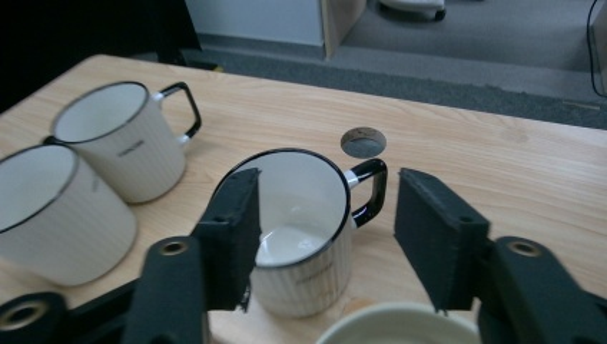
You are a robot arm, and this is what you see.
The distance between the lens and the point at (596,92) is 45.9 inches.
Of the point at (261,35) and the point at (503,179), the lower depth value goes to the point at (503,179).
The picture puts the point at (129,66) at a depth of 21.0 inches.
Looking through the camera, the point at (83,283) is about 10.8 inches away.
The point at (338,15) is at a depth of 60.3 inches.
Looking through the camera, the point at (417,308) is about 6.4 inches away.
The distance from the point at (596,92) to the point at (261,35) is 57.5 inches.
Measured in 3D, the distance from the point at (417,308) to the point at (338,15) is 63.6 inches.
